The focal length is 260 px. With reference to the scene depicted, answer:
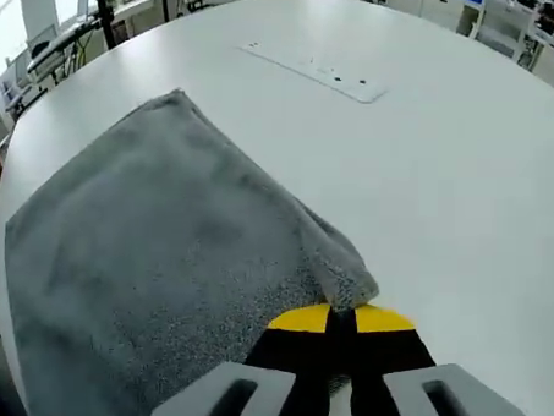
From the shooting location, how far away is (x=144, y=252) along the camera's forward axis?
172 mm

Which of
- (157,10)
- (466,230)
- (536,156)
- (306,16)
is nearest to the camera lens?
(466,230)

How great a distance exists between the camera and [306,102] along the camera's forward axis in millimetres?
282

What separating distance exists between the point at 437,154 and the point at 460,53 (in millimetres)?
422

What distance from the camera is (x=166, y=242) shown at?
175mm

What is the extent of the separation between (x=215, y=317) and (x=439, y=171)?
0.225 metres

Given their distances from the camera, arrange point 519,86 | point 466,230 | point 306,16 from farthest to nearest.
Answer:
point 306,16, point 519,86, point 466,230

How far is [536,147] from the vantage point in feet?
0.723

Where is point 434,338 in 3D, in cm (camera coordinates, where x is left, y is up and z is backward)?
(-9.8, -9.0, -13.3)

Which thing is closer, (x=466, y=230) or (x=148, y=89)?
(x=466, y=230)

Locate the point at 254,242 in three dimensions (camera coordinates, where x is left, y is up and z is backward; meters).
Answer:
(0.014, -0.022, -0.161)

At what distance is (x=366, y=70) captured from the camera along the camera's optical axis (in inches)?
12.85

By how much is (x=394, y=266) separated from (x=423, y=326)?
0.049m

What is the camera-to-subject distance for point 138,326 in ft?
0.461

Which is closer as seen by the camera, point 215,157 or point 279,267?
point 279,267

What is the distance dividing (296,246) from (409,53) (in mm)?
445

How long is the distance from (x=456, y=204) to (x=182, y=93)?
32.4 cm

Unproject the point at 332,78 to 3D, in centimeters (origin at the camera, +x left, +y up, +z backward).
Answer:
(-6.8, 17.3, -31.3)

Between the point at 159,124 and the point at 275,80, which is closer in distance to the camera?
the point at 159,124

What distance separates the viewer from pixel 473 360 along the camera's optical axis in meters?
0.117

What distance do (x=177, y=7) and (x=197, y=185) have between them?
7.791 feet

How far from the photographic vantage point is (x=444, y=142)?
232 millimetres

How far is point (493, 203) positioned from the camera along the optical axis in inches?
7.18
